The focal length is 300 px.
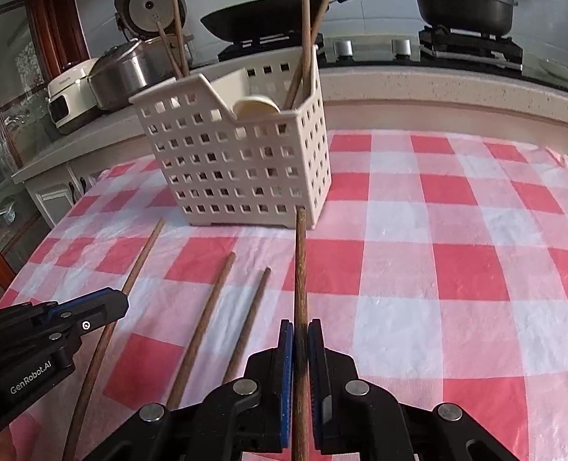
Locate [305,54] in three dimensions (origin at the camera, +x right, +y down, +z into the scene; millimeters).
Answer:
(16, -146, 215)

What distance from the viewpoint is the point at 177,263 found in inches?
10.33

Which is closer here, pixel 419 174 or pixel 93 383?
pixel 93 383

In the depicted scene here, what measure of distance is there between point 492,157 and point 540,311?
0.796 ft

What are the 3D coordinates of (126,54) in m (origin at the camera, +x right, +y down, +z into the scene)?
(-0.424, -0.484, 0.614)

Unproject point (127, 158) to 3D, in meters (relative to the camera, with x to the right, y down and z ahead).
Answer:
(-0.341, -0.163, 0.572)

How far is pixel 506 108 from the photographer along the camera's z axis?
0.314 meters

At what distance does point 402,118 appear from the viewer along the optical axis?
0.387 metres

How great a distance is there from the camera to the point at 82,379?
0.176 m

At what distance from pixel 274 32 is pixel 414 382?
67.1 cm

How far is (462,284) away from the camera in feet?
0.593

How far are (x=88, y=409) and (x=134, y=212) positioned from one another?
268mm

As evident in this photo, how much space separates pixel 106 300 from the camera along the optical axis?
159 mm

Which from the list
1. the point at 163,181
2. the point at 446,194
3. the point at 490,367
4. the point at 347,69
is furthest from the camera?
the point at 163,181

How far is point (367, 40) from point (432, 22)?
322 millimetres

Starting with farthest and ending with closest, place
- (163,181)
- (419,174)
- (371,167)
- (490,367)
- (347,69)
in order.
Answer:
(163,181) > (347,69) > (371,167) > (419,174) > (490,367)

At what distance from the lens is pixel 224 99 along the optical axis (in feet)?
0.748

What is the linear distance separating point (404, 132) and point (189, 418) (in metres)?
0.429

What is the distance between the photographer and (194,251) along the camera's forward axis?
271 mm

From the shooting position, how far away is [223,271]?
237mm

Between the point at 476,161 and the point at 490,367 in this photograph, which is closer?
the point at 490,367

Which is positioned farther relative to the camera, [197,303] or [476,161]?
[476,161]

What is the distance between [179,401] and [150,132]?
0.710 feet
